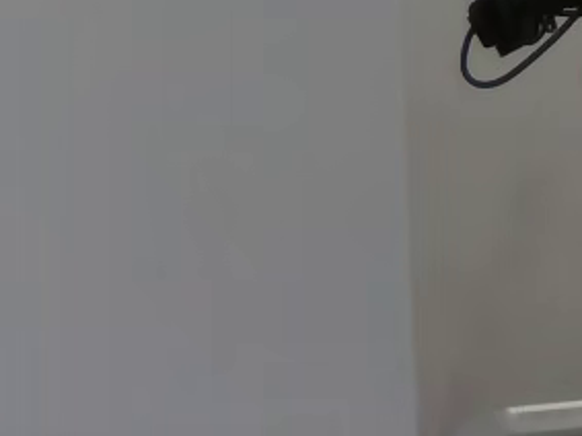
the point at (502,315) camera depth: 1.8 metres
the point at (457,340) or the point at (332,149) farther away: The point at (457,340)
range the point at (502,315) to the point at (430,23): 0.5 metres
